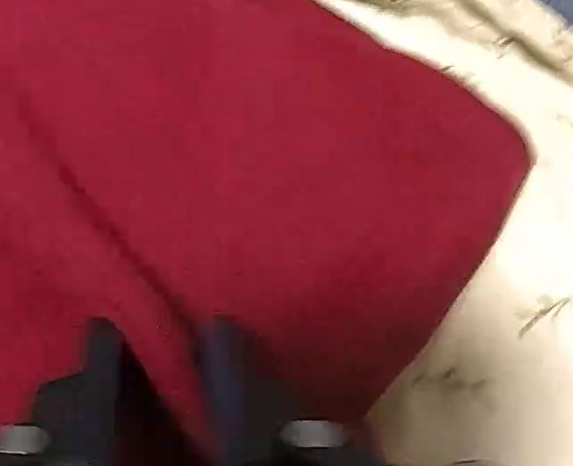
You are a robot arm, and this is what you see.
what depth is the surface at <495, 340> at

16.2 centimeters

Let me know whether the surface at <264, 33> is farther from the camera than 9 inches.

No

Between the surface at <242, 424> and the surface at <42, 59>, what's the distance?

13.7 centimeters

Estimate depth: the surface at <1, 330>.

12.0 centimeters

